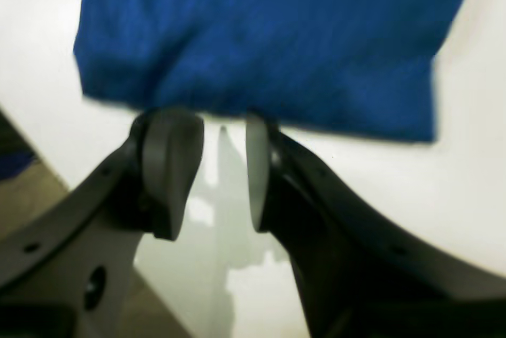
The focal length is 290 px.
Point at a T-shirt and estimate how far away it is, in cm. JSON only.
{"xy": [272, 33], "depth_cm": 17.5}
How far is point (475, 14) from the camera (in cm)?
16.8
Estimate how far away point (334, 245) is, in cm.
6.6
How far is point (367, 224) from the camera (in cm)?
6.3
